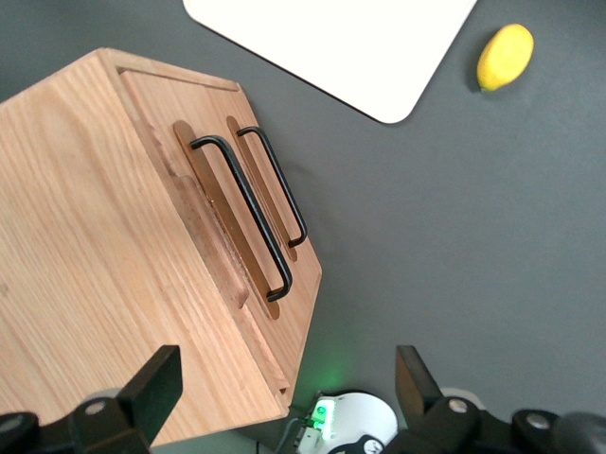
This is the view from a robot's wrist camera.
Determine whether the black bar handle at pixel x=252, y=201 is located at a distance greater than 19 centimetres from the camera. Format: JSON
Answer:
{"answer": true}
depth of point x=466, y=49
Use cm. Format: JSON
Answer:
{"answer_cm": 50.7}
I need to know which is nearer the camera, point x=308, y=353 or point x=448, y=82. Format: JSON
Answer:
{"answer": "point x=448, y=82"}
Give me the depth of point x=138, y=46. Use cm. Format: JSON
Answer:
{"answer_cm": 57.6}
Less than 20 centimetres from the camera: is that where point x=114, y=232 is? Format: JSON
Answer:
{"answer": false}
Depth to point x=548, y=300, please. Use cm. Format: JSON
Answer:
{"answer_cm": 60.0}
What is the distance between the camera and point x=526, y=151 in cm? Format: JSON
Answer:
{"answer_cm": 53.6}
